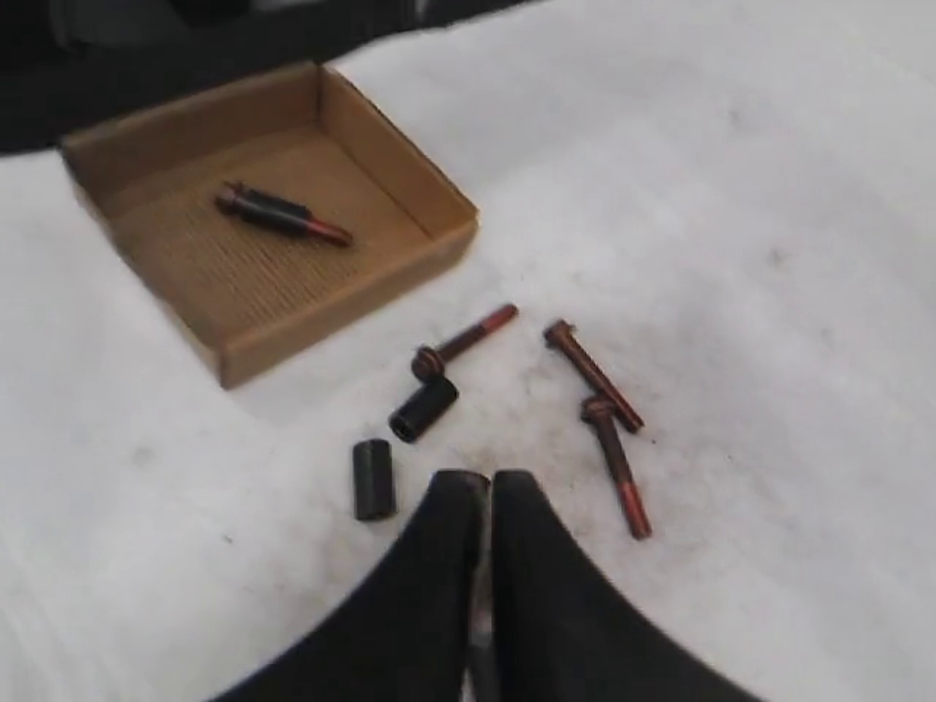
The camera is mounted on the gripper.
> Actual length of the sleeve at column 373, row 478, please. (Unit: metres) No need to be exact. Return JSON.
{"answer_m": 0.04}
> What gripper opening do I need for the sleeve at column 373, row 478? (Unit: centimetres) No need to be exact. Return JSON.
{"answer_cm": 2}
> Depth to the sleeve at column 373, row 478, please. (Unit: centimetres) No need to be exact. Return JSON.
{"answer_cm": 32}
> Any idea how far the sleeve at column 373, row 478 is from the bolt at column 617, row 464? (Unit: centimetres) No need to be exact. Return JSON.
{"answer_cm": 12}
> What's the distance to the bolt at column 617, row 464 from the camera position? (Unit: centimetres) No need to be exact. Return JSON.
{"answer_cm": 36}
